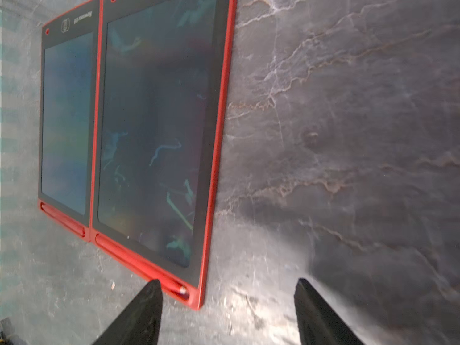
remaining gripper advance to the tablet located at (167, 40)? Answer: The tablet located at (167, 40): 4.4in.
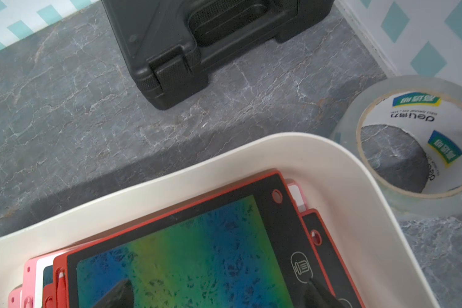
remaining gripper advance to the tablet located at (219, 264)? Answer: The tablet located at (219, 264): 2.2in.
